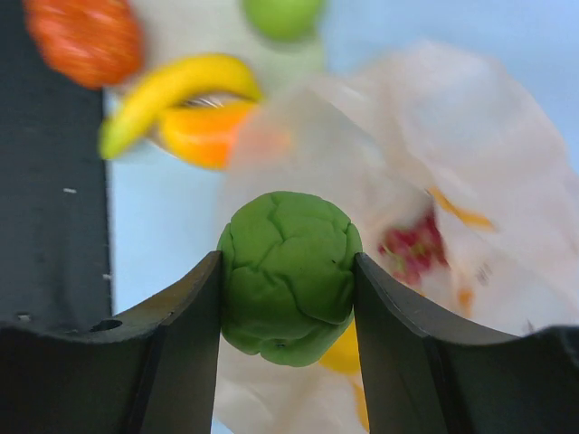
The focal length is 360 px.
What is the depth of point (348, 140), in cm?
40.0
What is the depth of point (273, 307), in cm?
12.1
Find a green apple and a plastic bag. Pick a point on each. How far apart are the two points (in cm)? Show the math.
Green apple: at (282, 20), depth ≈ 31.7 cm
Plastic bag: at (320, 136), depth ≈ 39.1 cm
Difference across the image ≈ 9.5 cm
Depth difference = 39.1 − 31.7 = 7.4 cm
Total distance = √(difference across the image² + depth difference²) = √(9.5² + 7.4²) = 12.0 cm
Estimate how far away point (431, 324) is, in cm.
7.6
